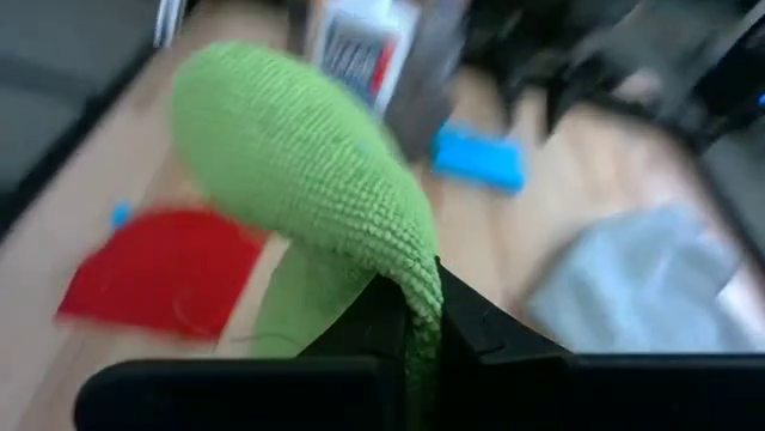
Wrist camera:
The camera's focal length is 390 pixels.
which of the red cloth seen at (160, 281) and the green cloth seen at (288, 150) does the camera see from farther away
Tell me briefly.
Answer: My answer is the red cloth.
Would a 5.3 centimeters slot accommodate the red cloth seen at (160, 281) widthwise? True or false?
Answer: False.
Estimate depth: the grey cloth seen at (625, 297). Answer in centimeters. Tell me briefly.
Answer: Close to 37.2 centimeters.
